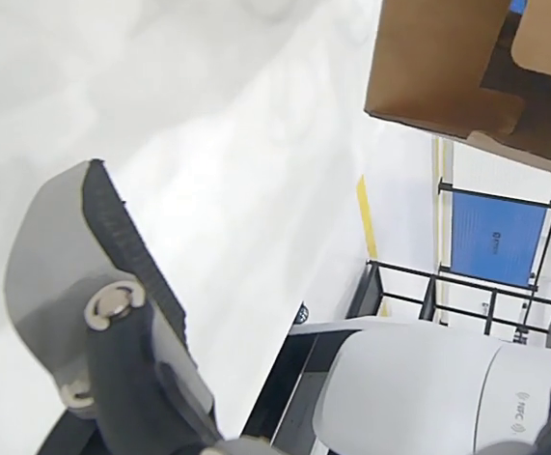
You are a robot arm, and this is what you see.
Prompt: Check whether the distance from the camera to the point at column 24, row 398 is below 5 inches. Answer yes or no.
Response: No

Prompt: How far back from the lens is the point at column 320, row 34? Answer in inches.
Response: 12.9 inches

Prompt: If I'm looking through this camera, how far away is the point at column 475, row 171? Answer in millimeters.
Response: 3748 millimeters

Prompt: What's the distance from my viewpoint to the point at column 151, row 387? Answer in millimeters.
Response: 76 millimeters

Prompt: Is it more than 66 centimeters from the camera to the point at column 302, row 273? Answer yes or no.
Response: No

